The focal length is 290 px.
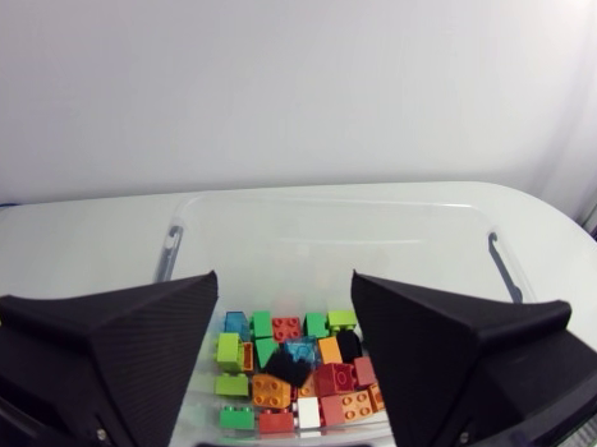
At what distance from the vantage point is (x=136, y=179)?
454 mm

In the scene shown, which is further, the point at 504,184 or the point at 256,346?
the point at 504,184

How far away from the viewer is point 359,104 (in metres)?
0.441

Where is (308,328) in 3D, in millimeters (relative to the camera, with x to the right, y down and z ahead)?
(12, 113, 297)

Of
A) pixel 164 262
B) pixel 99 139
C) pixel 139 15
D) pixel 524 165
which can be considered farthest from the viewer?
pixel 524 165

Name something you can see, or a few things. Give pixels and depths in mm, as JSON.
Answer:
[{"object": "container", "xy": [487, 239], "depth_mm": 232}]

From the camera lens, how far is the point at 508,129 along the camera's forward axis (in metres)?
0.537

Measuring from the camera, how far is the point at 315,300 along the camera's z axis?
30.4 cm

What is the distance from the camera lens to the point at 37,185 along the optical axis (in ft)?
1.306

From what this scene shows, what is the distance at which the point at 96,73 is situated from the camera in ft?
1.002

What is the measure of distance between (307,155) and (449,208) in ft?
0.992

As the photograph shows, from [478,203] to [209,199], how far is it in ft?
1.866

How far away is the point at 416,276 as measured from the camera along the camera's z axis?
0.290 metres

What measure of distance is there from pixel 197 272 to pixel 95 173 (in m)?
0.362

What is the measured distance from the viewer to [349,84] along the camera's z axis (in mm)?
413

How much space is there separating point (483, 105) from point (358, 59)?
0.313 metres

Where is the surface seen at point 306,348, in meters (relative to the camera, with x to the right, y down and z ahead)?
(0.009, 0.128, 0.279)

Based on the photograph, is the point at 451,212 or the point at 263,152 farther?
the point at 263,152
